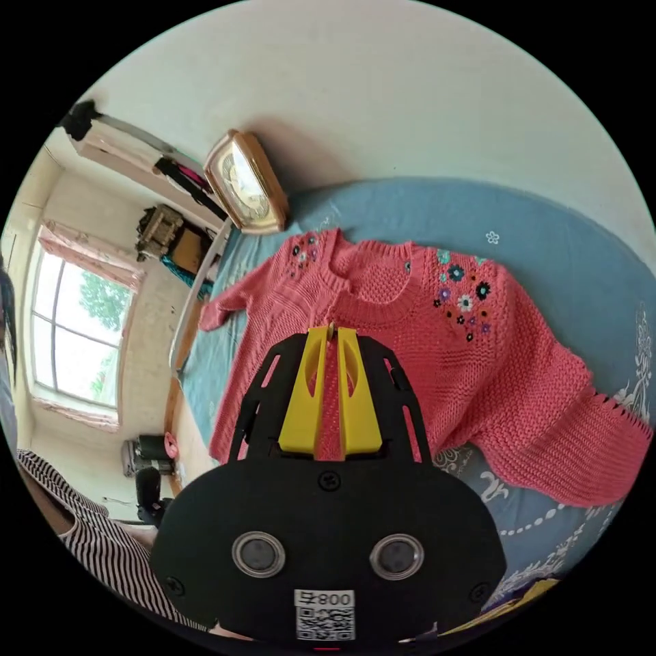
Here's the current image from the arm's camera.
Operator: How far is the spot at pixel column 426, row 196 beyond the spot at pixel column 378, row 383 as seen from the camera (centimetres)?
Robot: The camera's distance to the spot at pixel column 426, row 196 is greater than its distance to the spot at pixel column 378, row 383 by 18.5 centimeters.
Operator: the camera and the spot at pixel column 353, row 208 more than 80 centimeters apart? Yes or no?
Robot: no
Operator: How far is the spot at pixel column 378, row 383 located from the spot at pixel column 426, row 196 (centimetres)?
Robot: As the crow flies, the spot at pixel column 378, row 383 to the spot at pixel column 426, row 196 is 35.7 centimeters.
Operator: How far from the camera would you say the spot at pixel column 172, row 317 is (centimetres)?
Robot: The z-distance from the camera to the spot at pixel column 172, row 317 is 210.7 centimeters.
